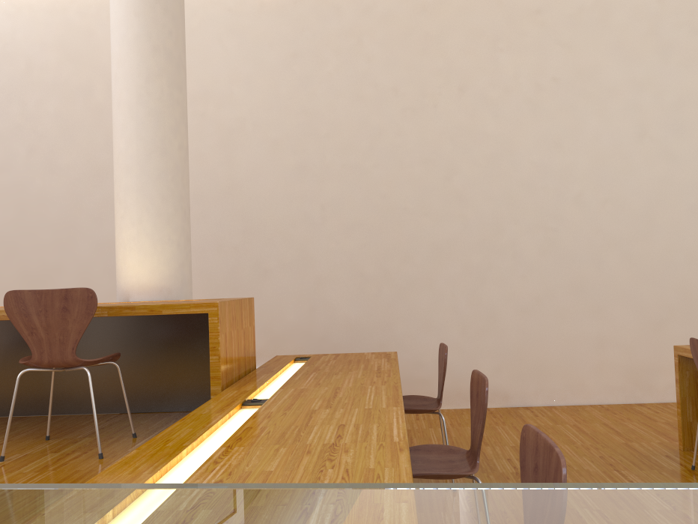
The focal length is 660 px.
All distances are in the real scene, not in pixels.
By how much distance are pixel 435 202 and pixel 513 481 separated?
2578mm

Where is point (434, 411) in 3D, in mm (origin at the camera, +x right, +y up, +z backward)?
(429, -751, -3345)

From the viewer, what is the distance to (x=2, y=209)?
561 centimetres

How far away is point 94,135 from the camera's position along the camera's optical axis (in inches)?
220

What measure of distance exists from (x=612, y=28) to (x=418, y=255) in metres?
2.43

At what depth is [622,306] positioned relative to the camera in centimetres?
529

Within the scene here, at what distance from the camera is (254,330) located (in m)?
3.65

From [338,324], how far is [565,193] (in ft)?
6.98

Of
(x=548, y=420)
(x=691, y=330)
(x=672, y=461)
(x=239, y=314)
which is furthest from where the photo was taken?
(x=691, y=330)

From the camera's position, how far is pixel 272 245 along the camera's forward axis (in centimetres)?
547

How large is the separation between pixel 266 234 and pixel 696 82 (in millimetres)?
3698

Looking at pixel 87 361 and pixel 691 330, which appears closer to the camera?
pixel 87 361

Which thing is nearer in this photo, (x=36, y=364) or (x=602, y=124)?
(x=36, y=364)

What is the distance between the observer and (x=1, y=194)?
5.61 meters

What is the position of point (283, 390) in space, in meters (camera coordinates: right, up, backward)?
(-0.27, -0.54, -2.78)

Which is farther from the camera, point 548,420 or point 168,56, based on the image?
point 548,420

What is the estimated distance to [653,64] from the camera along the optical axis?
210 inches

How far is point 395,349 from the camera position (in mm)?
5381

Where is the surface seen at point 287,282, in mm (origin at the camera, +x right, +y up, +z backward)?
(-499, -166, -5452)

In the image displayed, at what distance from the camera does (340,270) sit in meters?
5.43

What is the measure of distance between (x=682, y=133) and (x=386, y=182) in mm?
2414

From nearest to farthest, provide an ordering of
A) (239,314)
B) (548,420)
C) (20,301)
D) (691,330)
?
(20,301)
(239,314)
(548,420)
(691,330)

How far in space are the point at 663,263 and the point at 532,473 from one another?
435cm
